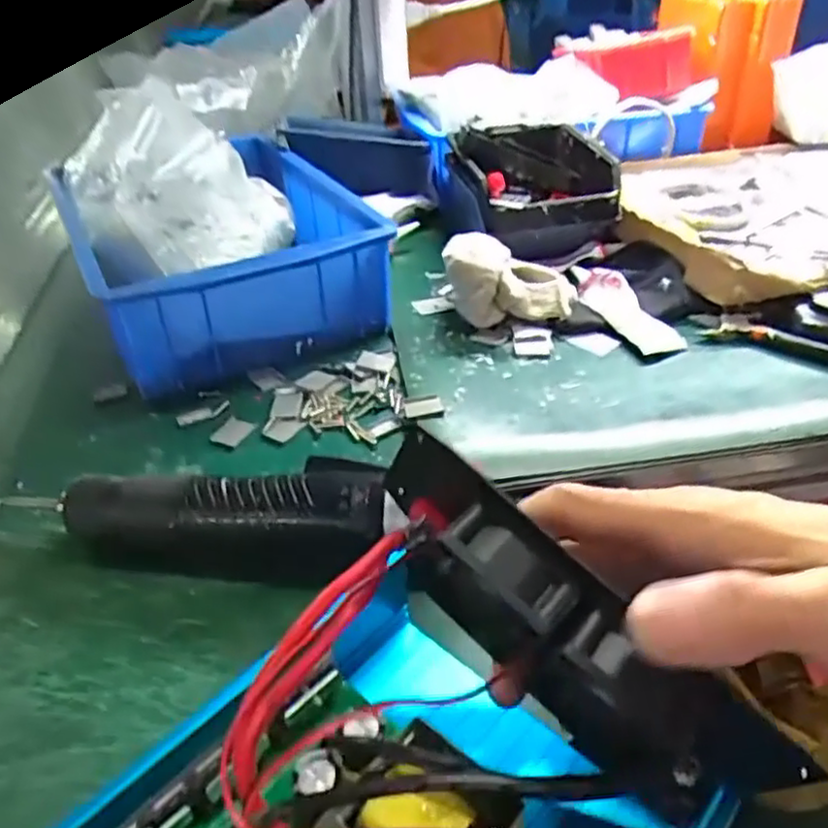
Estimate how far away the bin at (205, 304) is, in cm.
53.1
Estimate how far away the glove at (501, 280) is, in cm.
51.4
